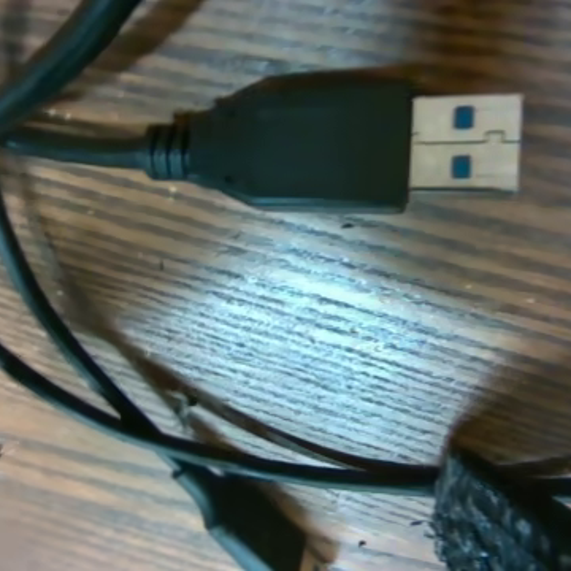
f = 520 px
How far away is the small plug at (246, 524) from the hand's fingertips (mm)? 28 mm
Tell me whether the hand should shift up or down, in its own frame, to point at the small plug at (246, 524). down
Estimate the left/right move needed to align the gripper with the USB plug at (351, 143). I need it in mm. 17 mm right
